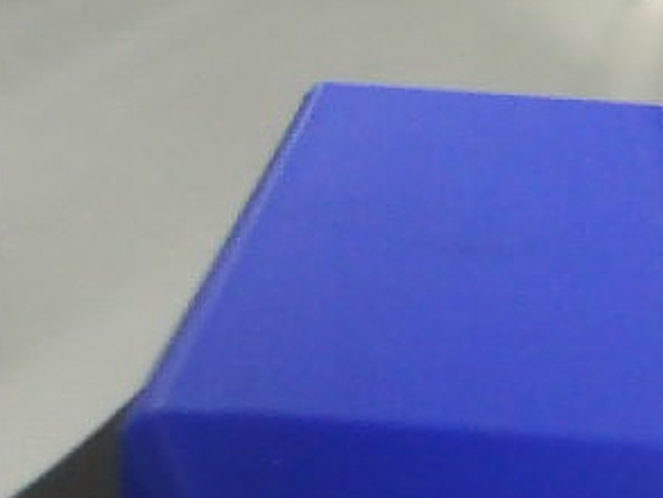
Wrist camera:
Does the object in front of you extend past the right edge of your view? Yes, it does.
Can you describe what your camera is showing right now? I see a smooth blue block-like object with straight edges, running out of view on the right and at the bottom. Behind it is a plain, blurry grey surface, and there is a dark area in the lower left corner.
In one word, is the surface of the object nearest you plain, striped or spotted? Plain
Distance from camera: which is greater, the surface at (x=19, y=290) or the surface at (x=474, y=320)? the surface at (x=19, y=290)
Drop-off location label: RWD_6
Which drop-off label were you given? The label is RWD_6.
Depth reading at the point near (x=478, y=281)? about 9.4cm
